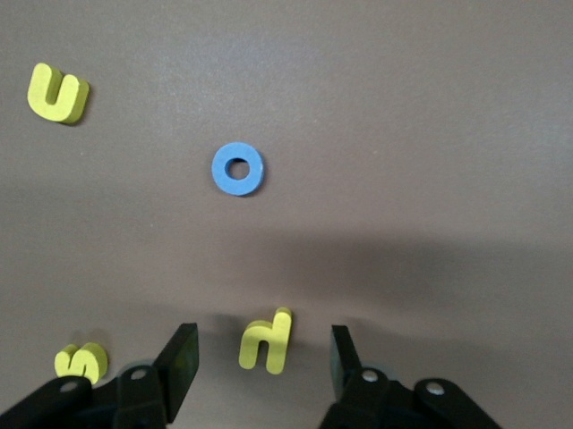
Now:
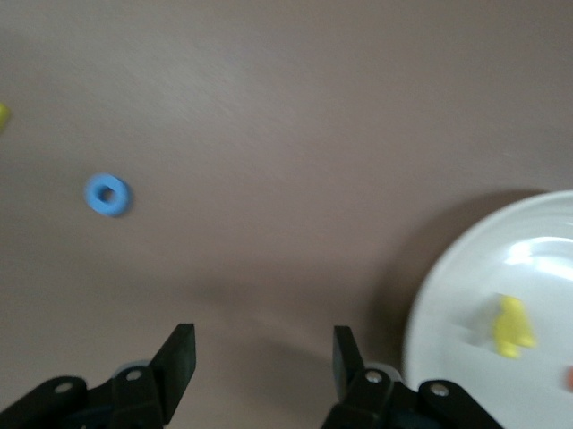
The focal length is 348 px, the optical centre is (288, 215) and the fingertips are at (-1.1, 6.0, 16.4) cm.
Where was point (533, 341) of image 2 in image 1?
out of view
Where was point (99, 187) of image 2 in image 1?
[227, 160]
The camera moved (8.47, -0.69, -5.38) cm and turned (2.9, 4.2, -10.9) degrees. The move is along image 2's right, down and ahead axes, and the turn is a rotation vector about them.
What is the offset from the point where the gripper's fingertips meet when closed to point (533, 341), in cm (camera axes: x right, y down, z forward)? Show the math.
Match in image 1: out of view, so can't triangulate
Depth ≈ 22.2 cm
Right of the camera ≈ 15.8 cm
Down from the camera ≈ 8.2 cm
Offset = (right, down, depth) - fingertips = (15.8, 8.2, 22.2) - (-1.1, 6.0, 16.4) = (16.9, 2.2, 5.8) cm
Between the fingers? no
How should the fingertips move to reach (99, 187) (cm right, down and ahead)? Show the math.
Match in image 1: (227, 160)
Lens distortion: small
Corrected for the turn = (227, 160) rotated by (-2.9, -4.2, 10.9) degrees = (211, 164)
Disparity in x = 211 - 99 = 112 px
Pixels from centre = 211 - 288 = -77 px
Depth = (focal length · move right - pixels from centre · move ahead) / disparity = (348 · 8.47 - (-77) · (-5.38)) / 112 = (2947.56 - 414.26) / 112 = 2533.3 / 112 = 22.6 cm
Right of the camera ≈ -12.4 cm
Down from the camera ≈ -1.9 cm
Offset = (right, down, depth) - fingertips = (-12.4, -1.9, 22.6) - (-1.1, 6.0, 16.4) = (-11.3, -7.9, 6.2) cm
Between the fingers? no
